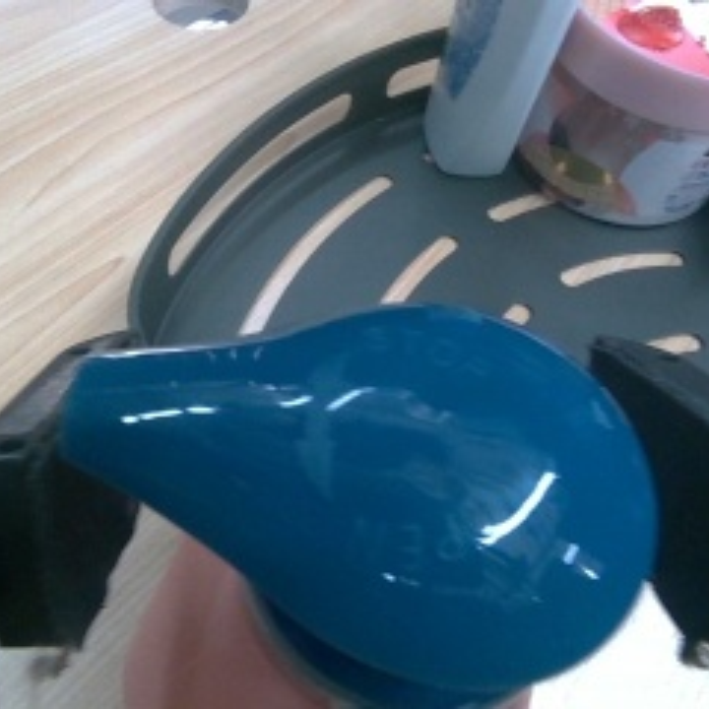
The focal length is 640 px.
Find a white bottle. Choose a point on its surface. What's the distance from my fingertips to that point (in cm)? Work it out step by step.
Where the fingertips would meet: at (359, 397), depth ≈ 11.4 cm
White bottle: at (506, 33), depth ≈ 21.5 cm
Ahead = object depth - fingertip depth = 21.5 - 11.4 = 10.1 cm
Right of the fingertips ≈ 5.8 cm
Down from the fingertips ≈ -11.6 cm
Distance = √(ahead² + right² + down²) = √(10.1² + 5.8² + (-11.6)²) = 16.4 cm
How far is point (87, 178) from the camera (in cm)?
26.3
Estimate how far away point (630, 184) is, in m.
0.247
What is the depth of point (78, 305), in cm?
23.1
